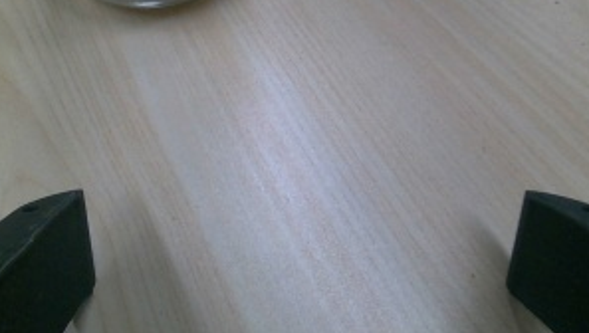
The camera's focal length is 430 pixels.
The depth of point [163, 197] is 5.4in.
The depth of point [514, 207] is 5.6in.
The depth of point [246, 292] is 4.9in.
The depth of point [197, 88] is 6.2in.
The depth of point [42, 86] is 6.1in.
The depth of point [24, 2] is 6.9in.
